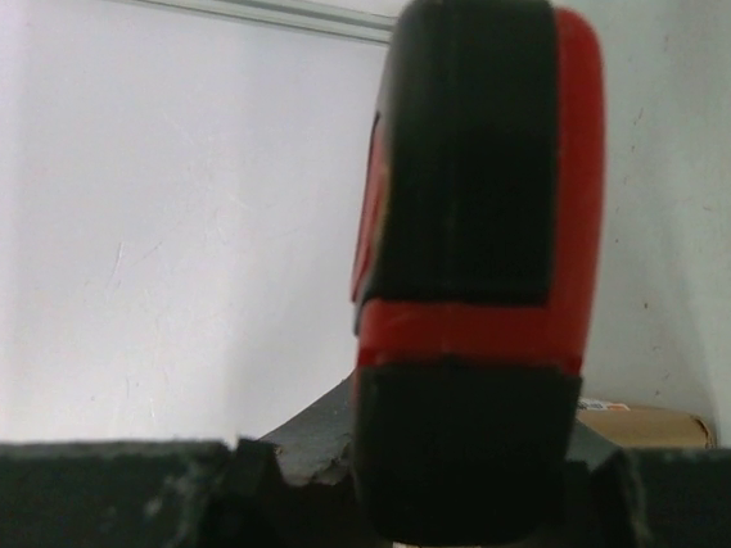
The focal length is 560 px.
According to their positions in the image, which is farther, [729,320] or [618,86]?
[618,86]

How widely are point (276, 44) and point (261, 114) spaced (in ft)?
0.327

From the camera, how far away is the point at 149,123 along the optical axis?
2.388 ft

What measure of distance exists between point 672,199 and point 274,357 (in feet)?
1.944

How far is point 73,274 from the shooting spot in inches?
27.81

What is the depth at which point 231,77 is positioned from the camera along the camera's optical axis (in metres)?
0.748

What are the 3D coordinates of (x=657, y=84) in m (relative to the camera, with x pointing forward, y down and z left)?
(0.235, -0.086, -0.132)

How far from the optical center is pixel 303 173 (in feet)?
2.491

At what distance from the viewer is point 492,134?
4.4 centimetres

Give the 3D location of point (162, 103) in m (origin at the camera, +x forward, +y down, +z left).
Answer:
(0.731, -0.214, 0.251)

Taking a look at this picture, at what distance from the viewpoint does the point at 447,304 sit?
0.158ft

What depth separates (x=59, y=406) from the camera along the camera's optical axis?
698 mm

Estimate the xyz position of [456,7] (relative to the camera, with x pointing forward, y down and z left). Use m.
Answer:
(0.046, -0.022, -0.008)

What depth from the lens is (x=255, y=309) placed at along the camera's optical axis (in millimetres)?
741

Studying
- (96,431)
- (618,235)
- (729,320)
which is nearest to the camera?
(729,320)

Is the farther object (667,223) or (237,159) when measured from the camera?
(237,159)

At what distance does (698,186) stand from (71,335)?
699mm

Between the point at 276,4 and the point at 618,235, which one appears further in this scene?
the point at 276,4

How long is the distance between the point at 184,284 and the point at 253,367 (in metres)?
0.136

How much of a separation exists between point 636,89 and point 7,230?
2.303 ft

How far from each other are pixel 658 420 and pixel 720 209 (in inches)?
3.35

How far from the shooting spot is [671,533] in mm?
27

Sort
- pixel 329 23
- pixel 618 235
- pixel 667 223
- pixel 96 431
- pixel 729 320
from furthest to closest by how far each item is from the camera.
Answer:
pixel 329 23
pixel 96 431
pixel 618 235
pixel 667 223
pixel 729 320
